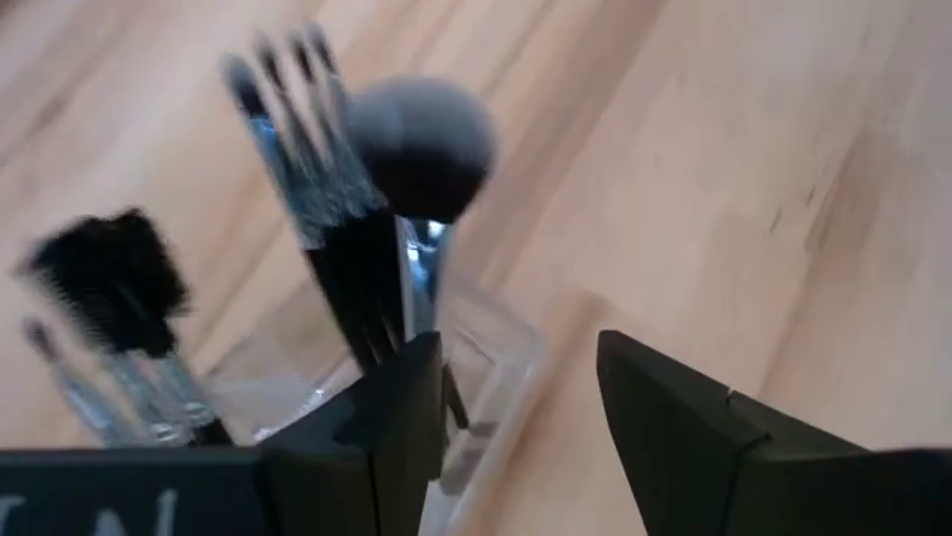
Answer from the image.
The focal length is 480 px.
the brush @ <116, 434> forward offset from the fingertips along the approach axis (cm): 4.5
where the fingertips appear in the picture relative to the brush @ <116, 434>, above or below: above
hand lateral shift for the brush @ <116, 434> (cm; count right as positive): -14.1
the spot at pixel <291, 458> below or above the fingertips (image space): below
